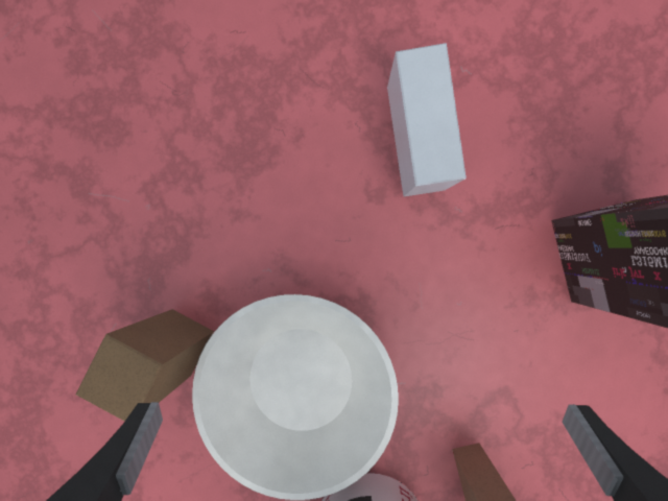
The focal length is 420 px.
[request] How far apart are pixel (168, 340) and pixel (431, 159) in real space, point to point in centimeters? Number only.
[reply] 15.9
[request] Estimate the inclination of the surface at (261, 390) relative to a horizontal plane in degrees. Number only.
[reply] 0
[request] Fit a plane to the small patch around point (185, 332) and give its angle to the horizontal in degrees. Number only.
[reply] 90
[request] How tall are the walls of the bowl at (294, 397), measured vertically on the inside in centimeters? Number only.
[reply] 2.9
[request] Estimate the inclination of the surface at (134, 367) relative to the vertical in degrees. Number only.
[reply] 90
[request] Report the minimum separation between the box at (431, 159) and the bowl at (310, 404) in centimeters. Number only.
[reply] 7.1
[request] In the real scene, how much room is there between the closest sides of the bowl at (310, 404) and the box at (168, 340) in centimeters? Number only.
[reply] 0.6
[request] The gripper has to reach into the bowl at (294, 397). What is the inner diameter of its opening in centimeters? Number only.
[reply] 10.4
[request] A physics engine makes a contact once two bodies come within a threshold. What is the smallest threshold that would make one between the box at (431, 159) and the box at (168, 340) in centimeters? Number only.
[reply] 14.1
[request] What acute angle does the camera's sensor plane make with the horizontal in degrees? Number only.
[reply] 3
